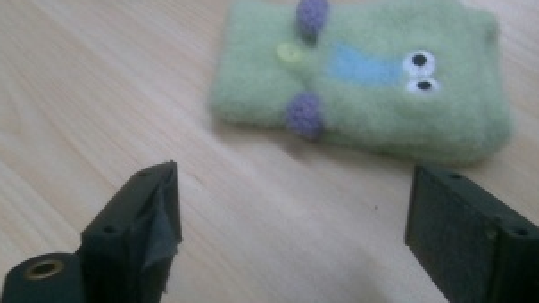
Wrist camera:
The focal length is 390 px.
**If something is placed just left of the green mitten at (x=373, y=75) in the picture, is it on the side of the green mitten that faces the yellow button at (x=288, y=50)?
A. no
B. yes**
B

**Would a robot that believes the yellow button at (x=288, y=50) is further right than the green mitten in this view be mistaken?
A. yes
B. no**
A

